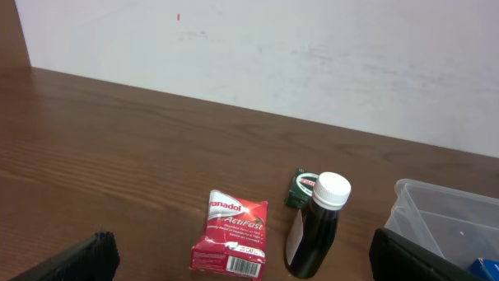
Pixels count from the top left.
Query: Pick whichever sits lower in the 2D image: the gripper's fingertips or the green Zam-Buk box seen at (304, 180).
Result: The gripper's fingertips
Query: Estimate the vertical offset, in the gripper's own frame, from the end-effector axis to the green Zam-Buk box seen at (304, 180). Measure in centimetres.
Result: 13.1 centimetres down
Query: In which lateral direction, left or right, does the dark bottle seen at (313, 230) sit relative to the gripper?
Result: Right
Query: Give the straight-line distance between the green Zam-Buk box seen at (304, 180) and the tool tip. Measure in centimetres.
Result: 29.2 centimetres
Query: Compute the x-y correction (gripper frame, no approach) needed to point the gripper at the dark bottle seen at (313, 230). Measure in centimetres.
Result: 6.8 centimetres to the right, 9.9 centimetres down
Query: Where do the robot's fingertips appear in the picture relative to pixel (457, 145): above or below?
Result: Below
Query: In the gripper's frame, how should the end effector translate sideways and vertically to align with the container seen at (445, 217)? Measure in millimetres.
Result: 224 millimetres to the right, 120 millimetres down
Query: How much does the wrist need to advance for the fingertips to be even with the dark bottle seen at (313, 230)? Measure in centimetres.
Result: 11.3 centimetres
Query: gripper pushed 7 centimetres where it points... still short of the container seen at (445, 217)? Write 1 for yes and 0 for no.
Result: 1
